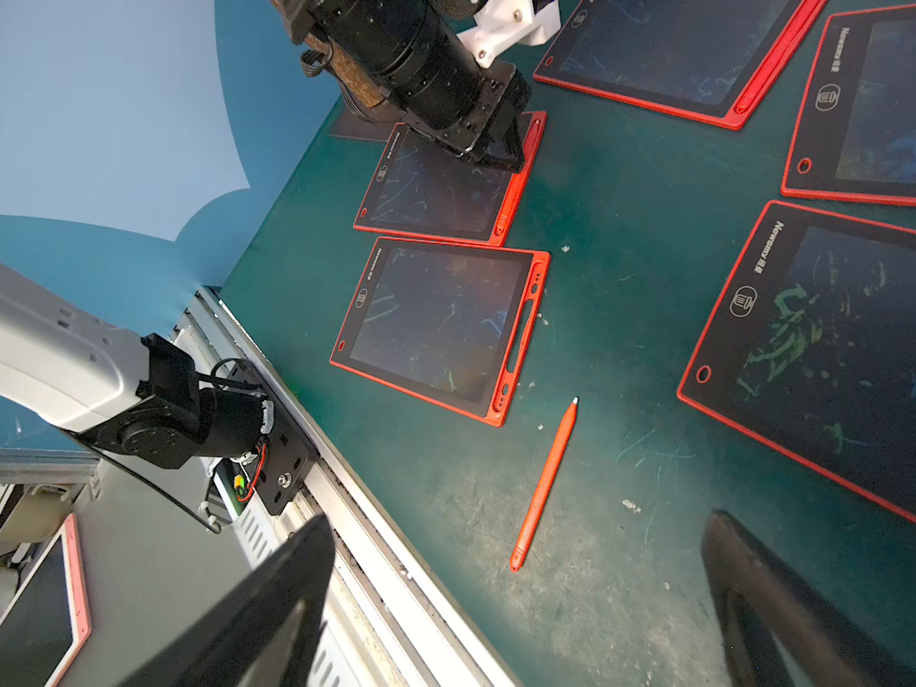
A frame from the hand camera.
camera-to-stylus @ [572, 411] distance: 28.7 centimetres
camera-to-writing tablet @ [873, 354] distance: 22.0 centimetres
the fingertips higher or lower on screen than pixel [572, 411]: lower
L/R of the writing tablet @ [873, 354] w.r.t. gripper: right
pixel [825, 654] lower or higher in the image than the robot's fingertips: lower
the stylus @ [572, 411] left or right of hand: right
